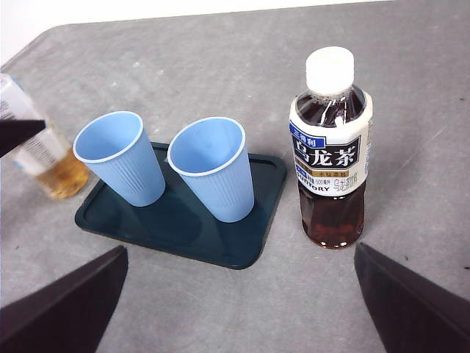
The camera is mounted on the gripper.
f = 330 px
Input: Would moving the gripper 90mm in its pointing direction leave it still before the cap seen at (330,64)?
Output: yes
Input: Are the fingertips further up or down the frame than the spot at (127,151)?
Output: The fingertips are further down in the frame.
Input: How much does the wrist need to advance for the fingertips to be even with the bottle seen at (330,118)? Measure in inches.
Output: About 4.8in.
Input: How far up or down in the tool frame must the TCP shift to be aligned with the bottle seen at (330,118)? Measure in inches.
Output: Move the gripper 1.1in up.
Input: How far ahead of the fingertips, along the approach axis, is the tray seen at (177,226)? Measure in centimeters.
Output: Around 25.6cm to go.
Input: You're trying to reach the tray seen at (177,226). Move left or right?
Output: The tray seen at (177,226)? left.
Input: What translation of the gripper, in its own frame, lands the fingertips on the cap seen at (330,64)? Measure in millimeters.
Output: It's 57mm right, 61mm up and 121mm forward in the gripper's frame.
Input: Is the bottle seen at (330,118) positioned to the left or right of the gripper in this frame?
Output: It's right for the bottle seen at (330,118).
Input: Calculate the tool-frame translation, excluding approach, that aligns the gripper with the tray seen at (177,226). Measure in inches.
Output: Shift 3.1in left and 5.3in down.
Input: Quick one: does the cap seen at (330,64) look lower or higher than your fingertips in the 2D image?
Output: The cap seen at (330,64) is higher in the 2D image.
